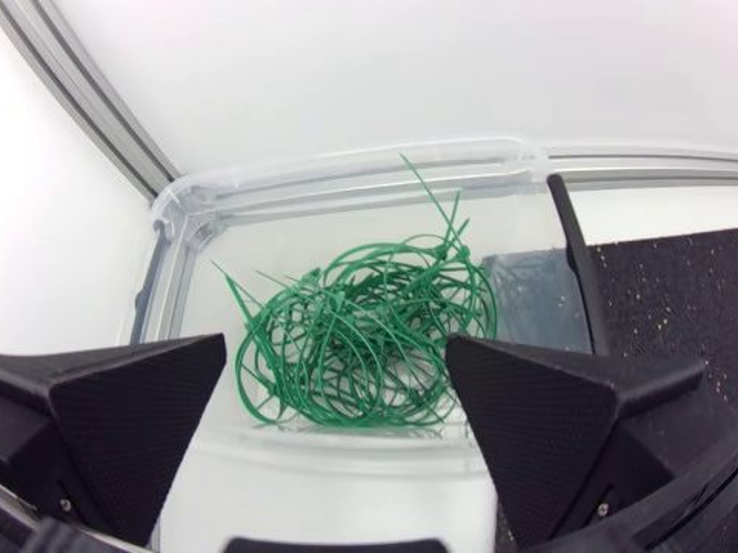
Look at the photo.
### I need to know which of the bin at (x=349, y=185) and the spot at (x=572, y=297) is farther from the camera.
the bin at (x=349, y=185)

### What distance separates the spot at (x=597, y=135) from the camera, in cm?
34.6 centimeters

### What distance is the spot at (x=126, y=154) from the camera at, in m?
0.304 meters

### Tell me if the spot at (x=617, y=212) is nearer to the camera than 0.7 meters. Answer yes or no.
yes

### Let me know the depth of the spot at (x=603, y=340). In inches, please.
5.4 inches

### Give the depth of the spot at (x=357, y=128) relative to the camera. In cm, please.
35.4 centimeters

